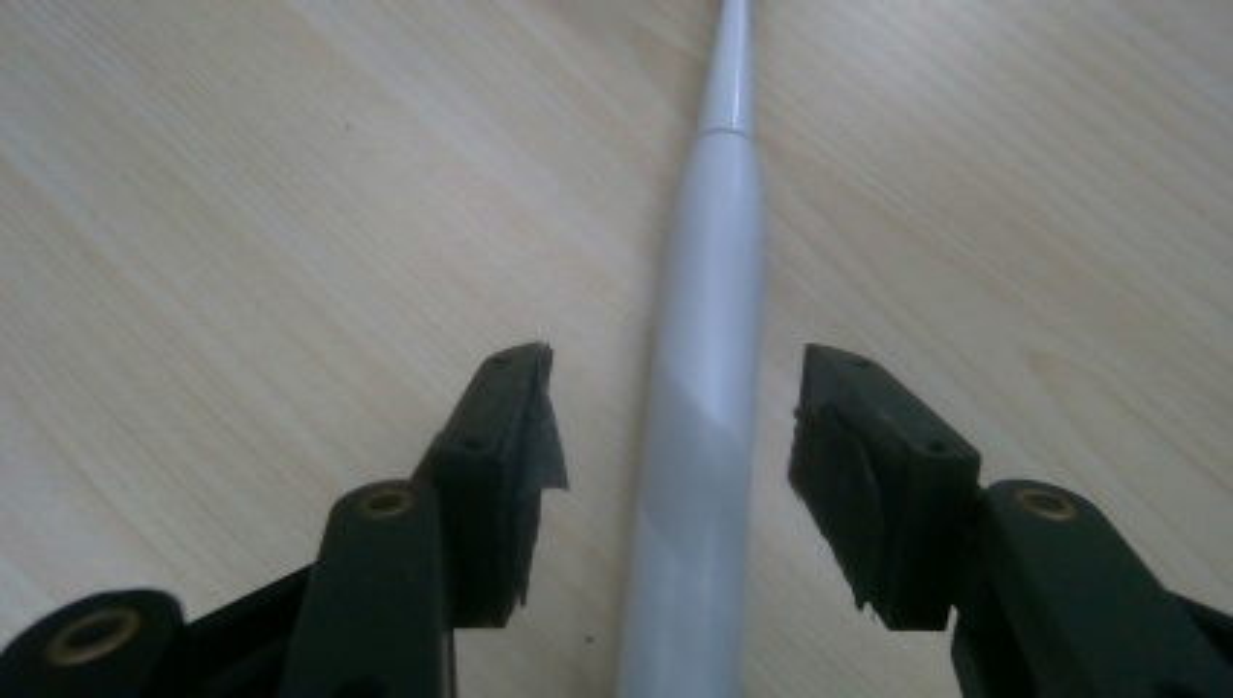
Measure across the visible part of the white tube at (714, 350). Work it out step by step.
Physical size ≈ 2.5 cm
Edge pixels: (655, 347), (757, 353)
Size in the image = sqrt((757 - 655)^2 + (353 - 347)^2) = 102 px
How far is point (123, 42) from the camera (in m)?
0.174
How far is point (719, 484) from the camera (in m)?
0.142
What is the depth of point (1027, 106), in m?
0.203
